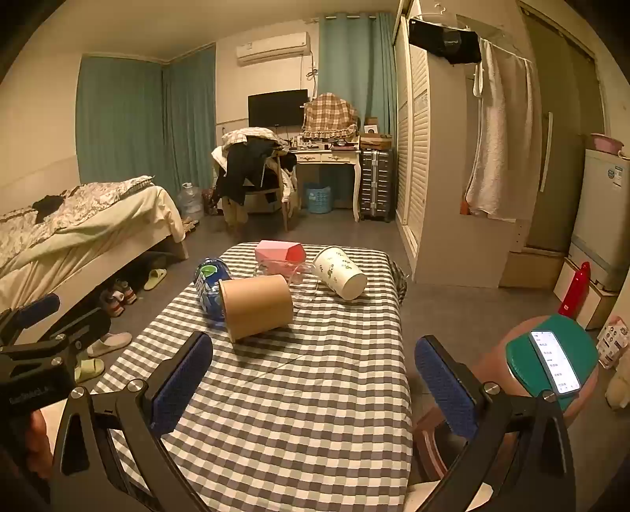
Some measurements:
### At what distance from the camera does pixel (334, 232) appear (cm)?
It's 212.3 cm away.

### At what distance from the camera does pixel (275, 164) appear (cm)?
It's 180.2 cm away.

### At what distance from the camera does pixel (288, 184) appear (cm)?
It's 194.4 cm away.

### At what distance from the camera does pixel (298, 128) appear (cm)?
It's 243.5 cm away.

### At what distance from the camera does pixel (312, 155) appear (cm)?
It's 219.5 cm away.

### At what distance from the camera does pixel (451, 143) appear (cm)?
It's 95.1 cm away.

